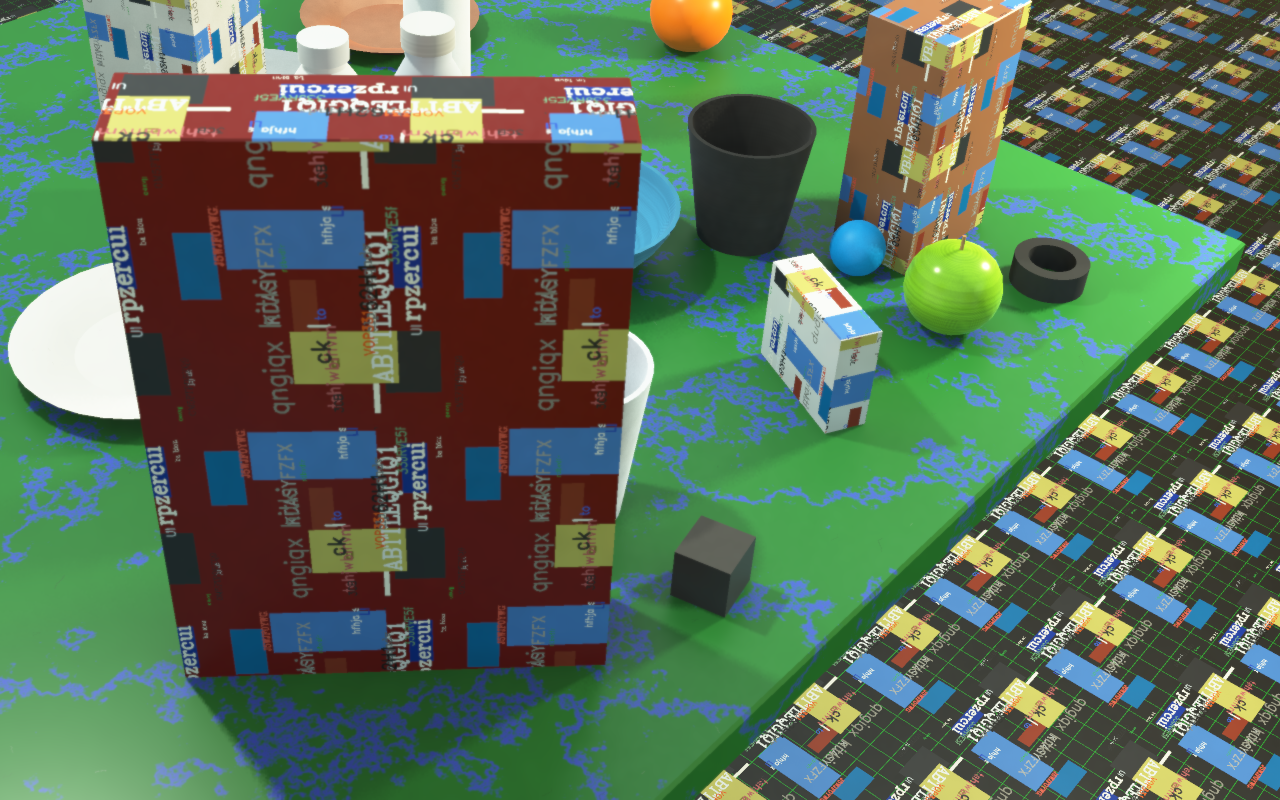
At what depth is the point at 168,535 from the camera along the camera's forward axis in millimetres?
717

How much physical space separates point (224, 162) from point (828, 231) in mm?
593

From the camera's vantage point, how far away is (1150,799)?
1562 millimetres

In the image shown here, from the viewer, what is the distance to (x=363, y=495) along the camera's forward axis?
71.3cm

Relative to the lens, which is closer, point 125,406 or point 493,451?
point 493,451

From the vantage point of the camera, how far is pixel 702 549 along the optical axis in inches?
32.39

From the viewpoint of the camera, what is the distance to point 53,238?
1057mm

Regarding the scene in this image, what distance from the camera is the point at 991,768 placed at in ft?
5.183

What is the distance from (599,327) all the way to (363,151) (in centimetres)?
12.4

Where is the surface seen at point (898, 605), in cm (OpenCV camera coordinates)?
(28.0, 22.2, 174.4)

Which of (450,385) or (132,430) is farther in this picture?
(132,430)

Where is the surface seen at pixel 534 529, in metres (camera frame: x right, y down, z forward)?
(-0.048, 0.059, 0.736)

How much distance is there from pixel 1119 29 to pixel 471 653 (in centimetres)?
243.9

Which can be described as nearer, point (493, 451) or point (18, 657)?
point (493, 451)

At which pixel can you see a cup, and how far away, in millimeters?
[746,185], 1044 millimeters

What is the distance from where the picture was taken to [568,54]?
1301 millimetres

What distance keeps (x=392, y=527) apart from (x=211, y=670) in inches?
5.06

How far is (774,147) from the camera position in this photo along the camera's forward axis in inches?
43.41

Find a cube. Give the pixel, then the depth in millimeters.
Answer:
[712, 566], 814 millimeters
